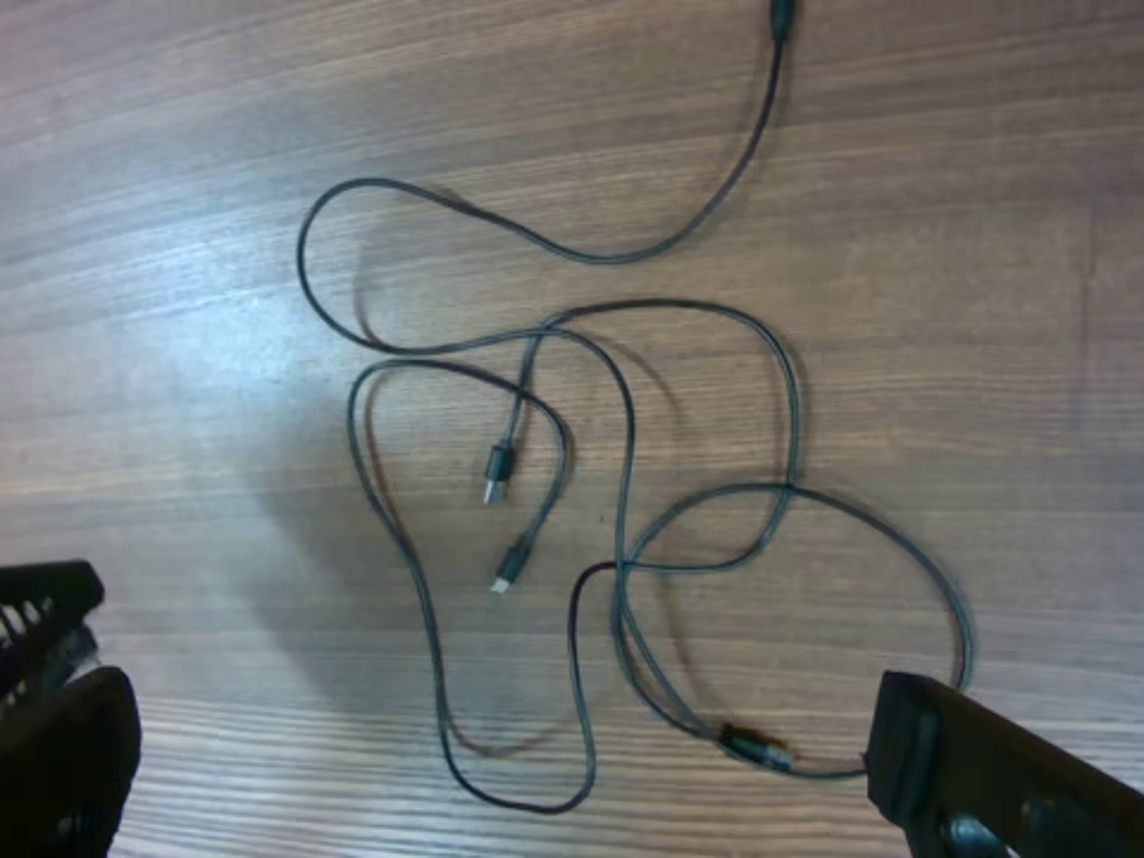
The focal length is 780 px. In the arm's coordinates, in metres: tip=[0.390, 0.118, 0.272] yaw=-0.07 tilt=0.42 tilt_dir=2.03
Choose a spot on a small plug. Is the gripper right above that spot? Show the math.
Small plug: at (501, 463)
Spot straight below the gripper: (648, 459)
Error right in the image ~ -0.072 m
Error up in the image ~ -0.003 m
Image right, in the arm's axes = (cos(yaw), sin(yaw)) = (cos(-0.07), sin(-0.07)) = (0.998, -0.070)
Image up, in the arm's axes = (-sin(yaw), cos(yaw)) = (0.070, 0.998)
Move = error right * image right + error up * image up = -0.072 * (0.998, -0.070) + (-0.003) * (0.070, 0.998) = (-0.072, 0.002) m
Target = tip + move = (0.390, 0.118) + (-0.072, 0.002) = (0.318, 0.120) m
Length of the move = sqrt((-0.072)**2 + 0.002**2) = 0.072 m
Lined up (within 0.02 m)? 0.072 >= 0.02, so no
